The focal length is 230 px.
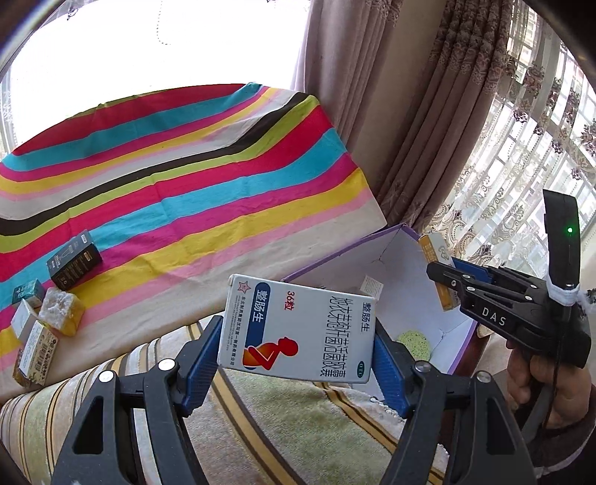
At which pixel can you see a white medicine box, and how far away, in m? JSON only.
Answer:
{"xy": [298, 331], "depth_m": 0.089}

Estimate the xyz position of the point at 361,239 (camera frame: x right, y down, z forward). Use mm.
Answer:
(106, -29, 351)

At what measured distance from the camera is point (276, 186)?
1.378ft

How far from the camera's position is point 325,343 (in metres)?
0.089

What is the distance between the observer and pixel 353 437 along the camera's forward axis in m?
0.105

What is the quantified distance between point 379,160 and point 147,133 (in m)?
0.940

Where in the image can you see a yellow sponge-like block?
(60,315)

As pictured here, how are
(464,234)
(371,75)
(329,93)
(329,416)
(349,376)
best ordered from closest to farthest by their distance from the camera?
(349,376), (329,416), (329,93), (371,75), (464,234)

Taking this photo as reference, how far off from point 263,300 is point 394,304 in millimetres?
404

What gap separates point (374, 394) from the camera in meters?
0.240

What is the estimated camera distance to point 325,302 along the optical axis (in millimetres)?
96

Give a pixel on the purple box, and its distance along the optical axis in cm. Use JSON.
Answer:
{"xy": [459, 345], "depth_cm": 28.5}

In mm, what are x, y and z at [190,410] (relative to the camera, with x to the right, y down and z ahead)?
(-36, 53, 61)

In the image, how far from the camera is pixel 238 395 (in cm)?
12.5

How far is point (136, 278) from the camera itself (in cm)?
24.0

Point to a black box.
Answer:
(74, 260)

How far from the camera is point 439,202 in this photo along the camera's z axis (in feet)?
2.823

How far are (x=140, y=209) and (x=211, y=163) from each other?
192mm

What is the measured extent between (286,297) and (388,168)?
1.112m

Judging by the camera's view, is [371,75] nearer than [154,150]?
No

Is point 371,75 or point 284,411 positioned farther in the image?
point 371,75
